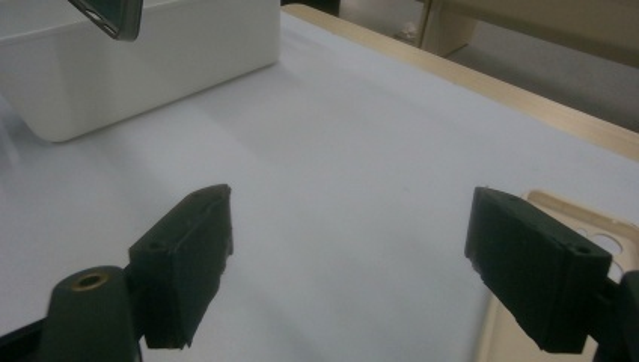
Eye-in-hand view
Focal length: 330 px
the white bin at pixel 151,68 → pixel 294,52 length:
189 mm
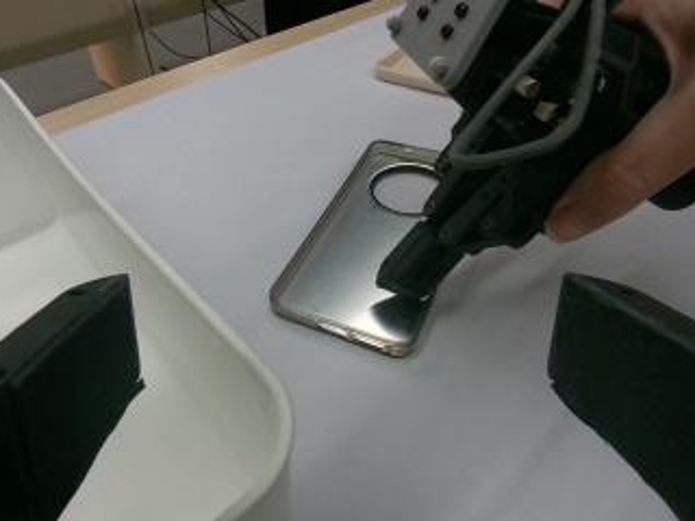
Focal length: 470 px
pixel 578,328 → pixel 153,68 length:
1857 mm
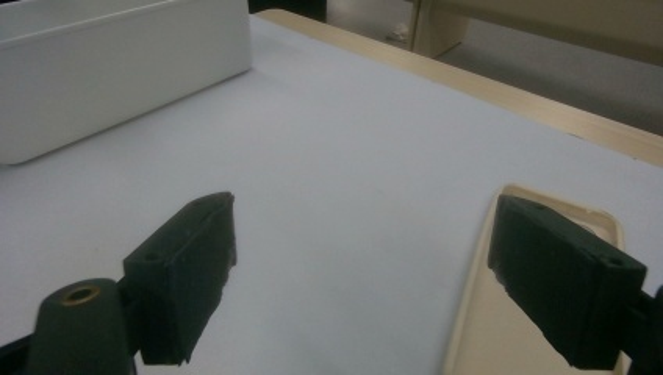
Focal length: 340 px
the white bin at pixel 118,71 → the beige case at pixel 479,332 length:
342 mm
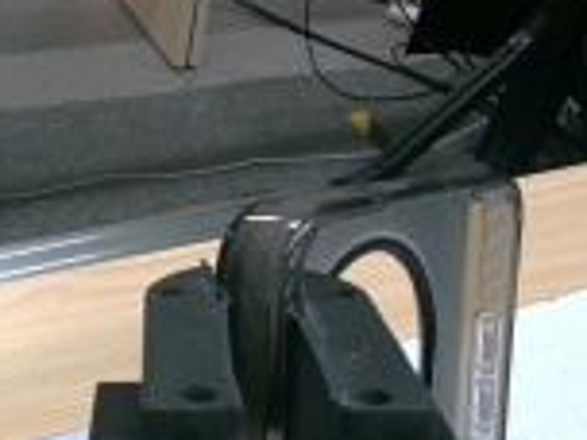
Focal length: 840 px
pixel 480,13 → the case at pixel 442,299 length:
1527 mm
